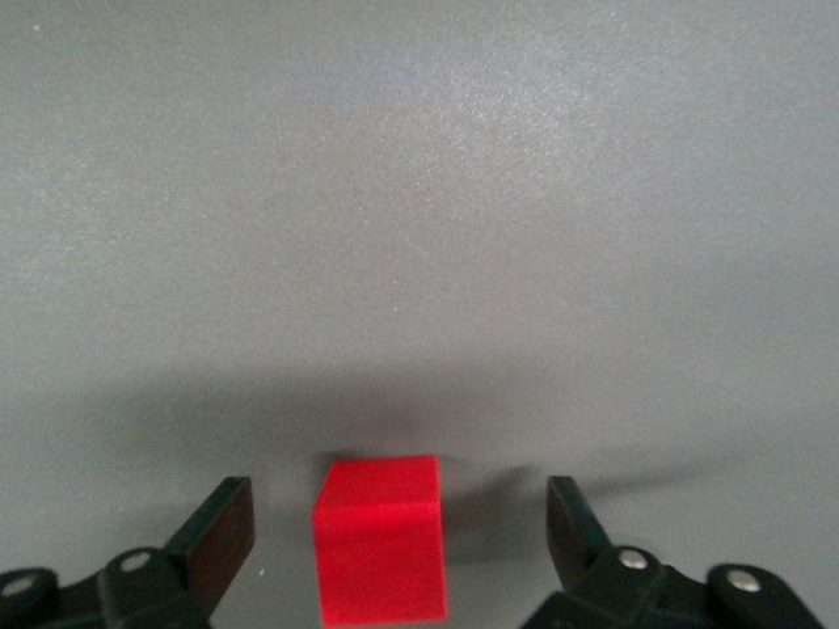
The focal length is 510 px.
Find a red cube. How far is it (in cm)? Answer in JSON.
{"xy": [376, 524], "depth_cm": 13.0}
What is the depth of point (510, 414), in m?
0.17
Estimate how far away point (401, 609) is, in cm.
13.3
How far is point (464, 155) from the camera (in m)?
0.16
